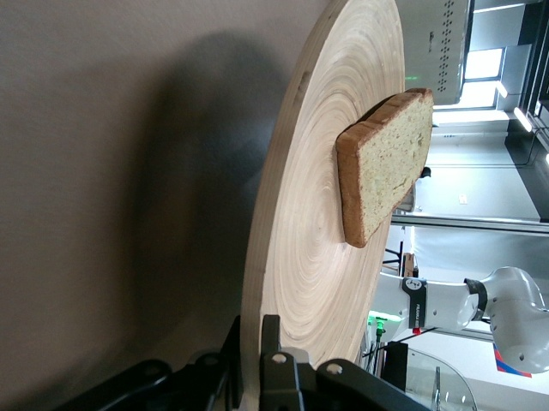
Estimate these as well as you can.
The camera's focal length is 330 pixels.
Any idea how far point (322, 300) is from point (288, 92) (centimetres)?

About 16.8 cm.

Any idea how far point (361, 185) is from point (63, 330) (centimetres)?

About 18.9 cm.

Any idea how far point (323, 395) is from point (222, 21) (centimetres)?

About 19.7 cm.

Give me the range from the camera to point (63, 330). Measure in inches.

Roughly 4.4 in from the viewpoint.

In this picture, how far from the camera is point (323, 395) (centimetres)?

The depth is 10.6 cm.

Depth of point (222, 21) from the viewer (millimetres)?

Around 194 mm.

